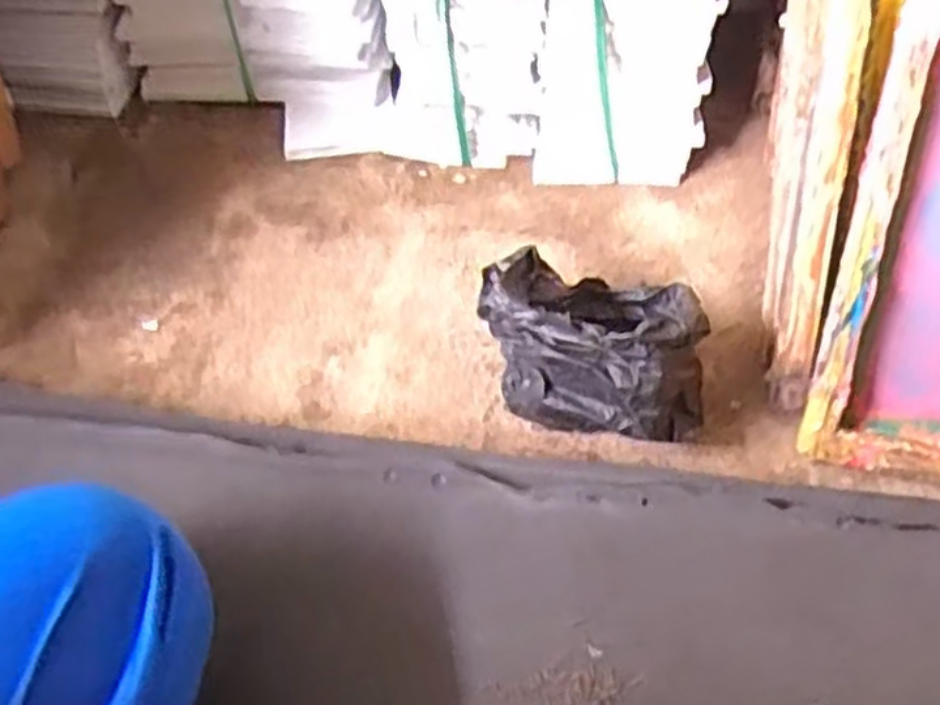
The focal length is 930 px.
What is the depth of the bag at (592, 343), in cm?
77.4
